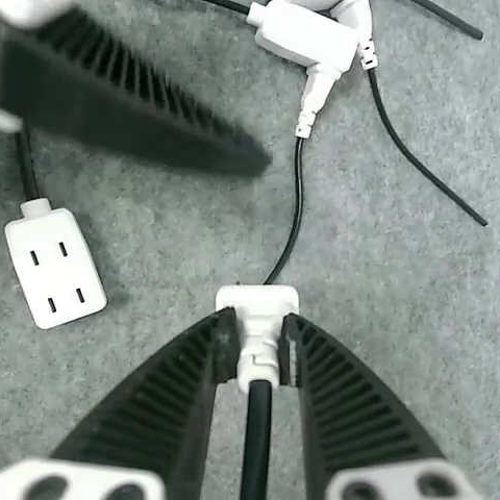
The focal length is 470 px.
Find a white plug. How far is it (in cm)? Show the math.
Position in the image: (53, 263)
Edges: (31, 201), (73, 319)
Size in the image = √((73 − 31)² + (319 − 201)²) = 125 px
True size ≈ 5.6 cm
Depth = focal length × true size / size in the image = 470 × 5.6 / 125 = 21.1 cm
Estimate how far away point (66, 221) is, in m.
0.209
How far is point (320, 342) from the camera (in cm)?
11.9
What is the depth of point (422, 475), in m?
0.075
